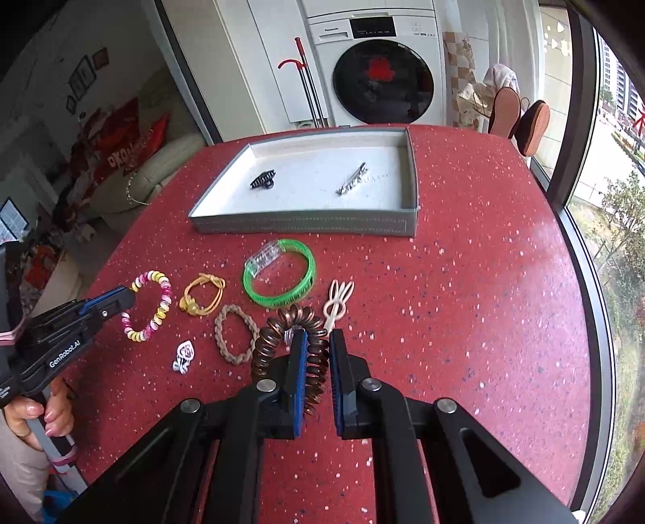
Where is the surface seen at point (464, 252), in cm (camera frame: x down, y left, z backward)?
(-2.3, -14.9, -21.7)

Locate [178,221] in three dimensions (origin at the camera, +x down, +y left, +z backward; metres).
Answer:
(-0.093, 0.238, -0.378)

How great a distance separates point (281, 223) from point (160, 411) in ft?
0.81

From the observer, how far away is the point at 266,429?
6.1 cm

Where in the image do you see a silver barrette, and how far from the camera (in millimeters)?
(353, 178), 305 millimeters

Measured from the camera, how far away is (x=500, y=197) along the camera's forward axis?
0.24 metres

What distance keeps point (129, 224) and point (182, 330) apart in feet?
4.58

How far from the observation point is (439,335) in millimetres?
179

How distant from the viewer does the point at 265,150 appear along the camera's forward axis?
41.6 centimetres

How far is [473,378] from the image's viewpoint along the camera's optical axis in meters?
0.15

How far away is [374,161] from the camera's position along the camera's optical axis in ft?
1.09

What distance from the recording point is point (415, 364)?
0.17 metres

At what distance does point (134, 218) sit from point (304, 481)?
1.49 meters

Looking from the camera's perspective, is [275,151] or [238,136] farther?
[238,136]

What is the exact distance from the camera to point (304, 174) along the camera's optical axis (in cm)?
34.9

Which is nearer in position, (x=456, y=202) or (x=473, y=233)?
(x=473, y=233)

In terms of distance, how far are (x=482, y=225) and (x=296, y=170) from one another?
0.28m

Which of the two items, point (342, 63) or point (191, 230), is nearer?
point (191, 230)
